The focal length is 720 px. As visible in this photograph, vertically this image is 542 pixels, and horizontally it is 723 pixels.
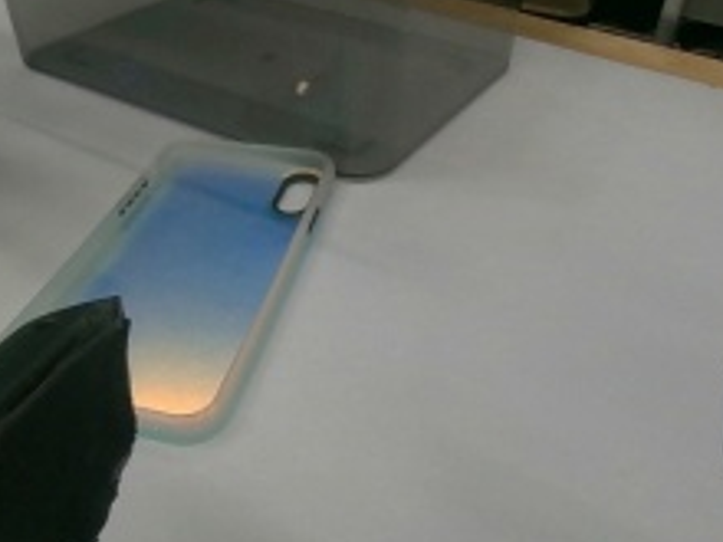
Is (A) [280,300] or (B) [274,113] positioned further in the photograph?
(B) [274,113]

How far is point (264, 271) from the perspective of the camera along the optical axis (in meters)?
0.26

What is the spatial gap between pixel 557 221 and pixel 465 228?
0.04 m

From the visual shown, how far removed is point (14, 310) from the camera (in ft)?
0.77

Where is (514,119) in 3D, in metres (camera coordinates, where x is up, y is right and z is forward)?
(0.074, 0.075, 0.356)

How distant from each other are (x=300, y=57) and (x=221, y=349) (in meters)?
0.12

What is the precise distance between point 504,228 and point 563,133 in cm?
9.0

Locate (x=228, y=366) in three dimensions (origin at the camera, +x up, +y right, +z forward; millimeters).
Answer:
(-30, -41, 220)

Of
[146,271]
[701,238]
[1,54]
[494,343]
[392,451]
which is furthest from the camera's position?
[1,54]

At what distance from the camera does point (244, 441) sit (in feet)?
0.65

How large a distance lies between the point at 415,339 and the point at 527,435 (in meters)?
0.05

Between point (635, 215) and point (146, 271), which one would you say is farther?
point (635, 215)

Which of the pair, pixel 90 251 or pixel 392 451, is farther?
pixel 90 251

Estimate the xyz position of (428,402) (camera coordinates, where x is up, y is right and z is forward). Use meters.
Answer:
(-0.039, 0.020, 0.212)

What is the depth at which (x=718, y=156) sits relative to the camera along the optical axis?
33.5cm

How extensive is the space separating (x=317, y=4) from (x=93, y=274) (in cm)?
12.6

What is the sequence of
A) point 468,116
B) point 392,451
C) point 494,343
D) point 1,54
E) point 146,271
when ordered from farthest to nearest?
point 1,54 > point 468,116 > point 146,271 > point 494,343 > point 392,451

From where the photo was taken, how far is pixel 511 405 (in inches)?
8.33

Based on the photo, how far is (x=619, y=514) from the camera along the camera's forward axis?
0.605ft

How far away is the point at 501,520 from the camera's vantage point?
0.595ft

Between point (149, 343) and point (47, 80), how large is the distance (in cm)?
21.0

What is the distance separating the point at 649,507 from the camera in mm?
186

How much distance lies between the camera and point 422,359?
0.740ft
